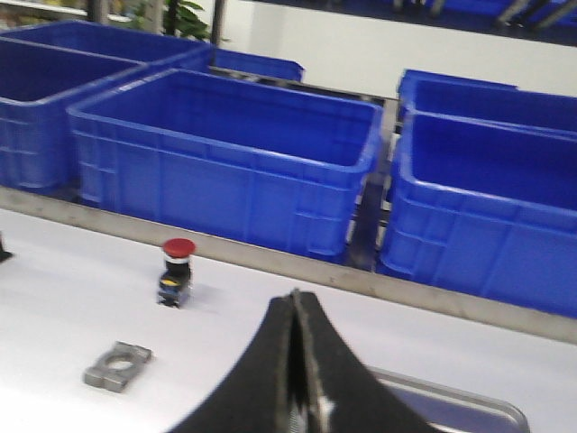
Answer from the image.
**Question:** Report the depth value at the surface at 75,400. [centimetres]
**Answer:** 38.7 cm

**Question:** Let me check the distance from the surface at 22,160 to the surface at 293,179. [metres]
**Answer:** 0.421 m

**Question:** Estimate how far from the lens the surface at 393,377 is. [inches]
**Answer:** 18.1 in

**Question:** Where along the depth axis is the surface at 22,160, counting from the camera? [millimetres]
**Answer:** 675 mm

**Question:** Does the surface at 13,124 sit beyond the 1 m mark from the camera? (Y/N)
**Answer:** N

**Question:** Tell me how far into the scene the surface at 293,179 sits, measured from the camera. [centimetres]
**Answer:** 57.3 cm

